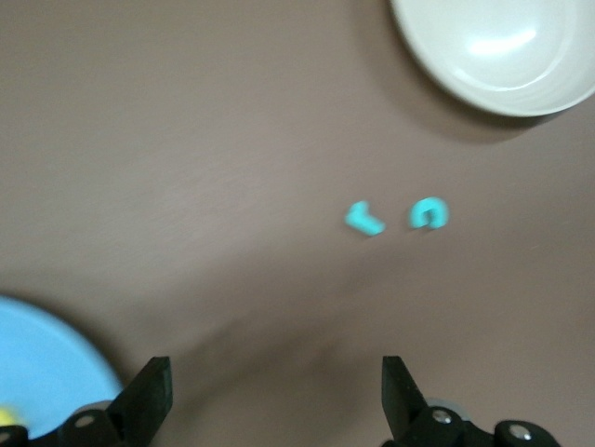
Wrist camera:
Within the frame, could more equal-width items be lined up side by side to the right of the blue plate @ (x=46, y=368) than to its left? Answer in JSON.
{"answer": "yes"}
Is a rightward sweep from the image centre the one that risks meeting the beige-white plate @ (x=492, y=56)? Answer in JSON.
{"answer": "yes"}
